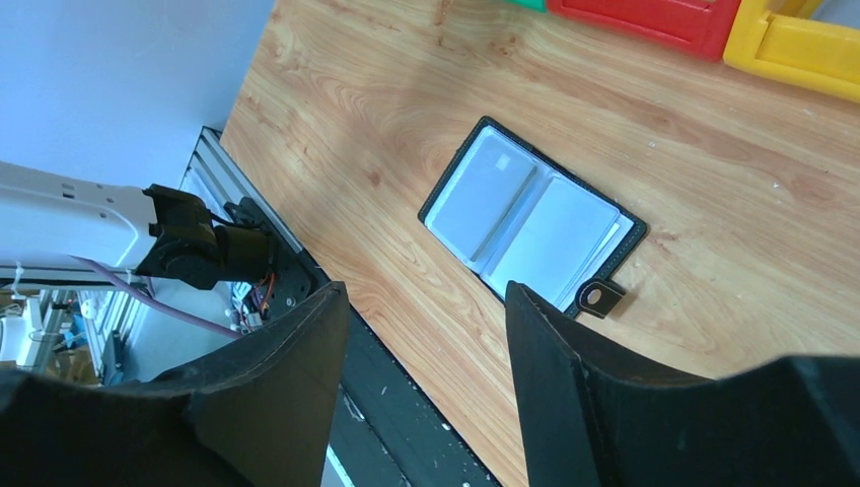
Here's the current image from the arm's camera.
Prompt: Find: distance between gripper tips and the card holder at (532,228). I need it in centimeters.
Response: That's about 18.0 cm.

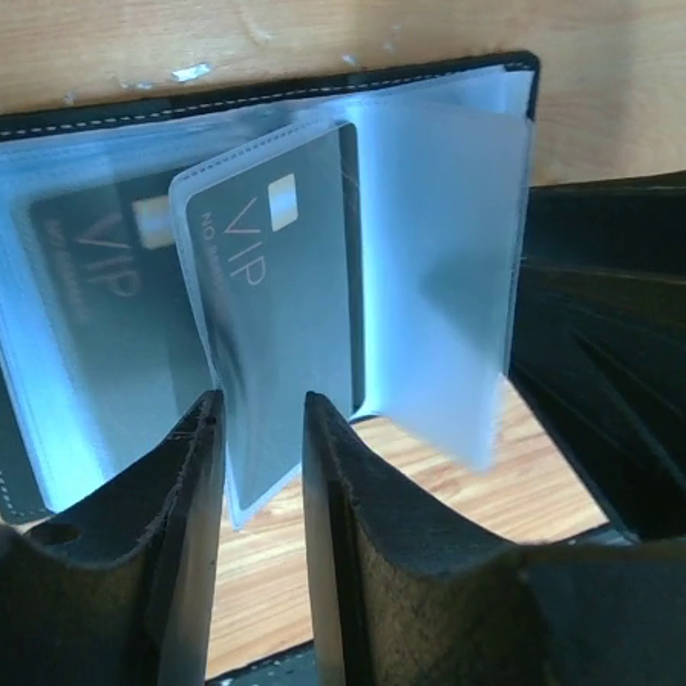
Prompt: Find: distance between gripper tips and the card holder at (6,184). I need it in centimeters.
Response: That's about 7.1 cm.

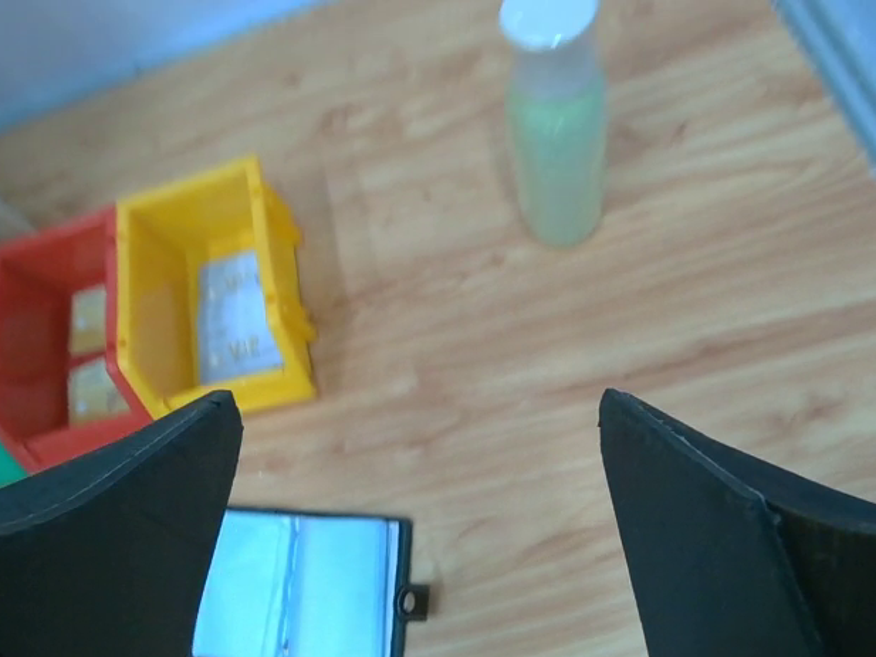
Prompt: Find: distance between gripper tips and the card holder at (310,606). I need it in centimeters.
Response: That's about 30.8 cm.

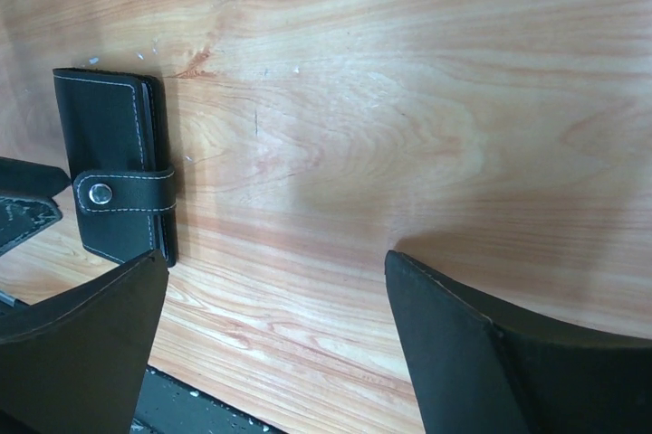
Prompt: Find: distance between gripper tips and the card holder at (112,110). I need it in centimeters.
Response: That's about 10.8 cm.

